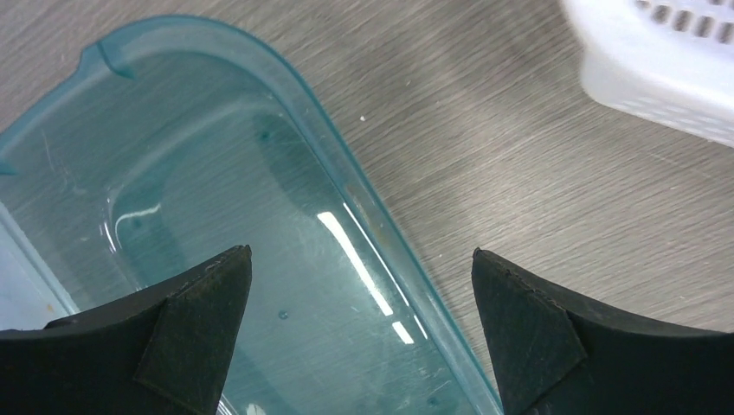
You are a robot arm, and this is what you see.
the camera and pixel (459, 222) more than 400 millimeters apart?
no
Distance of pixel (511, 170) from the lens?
approximately 24.0 centimeters
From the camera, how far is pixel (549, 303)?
approximately 8.8 centimeters
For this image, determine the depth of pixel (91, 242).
approximately 29.7 centimeters
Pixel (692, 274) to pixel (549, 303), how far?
approximately 22.7 centimeters
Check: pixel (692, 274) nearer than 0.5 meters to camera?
yes
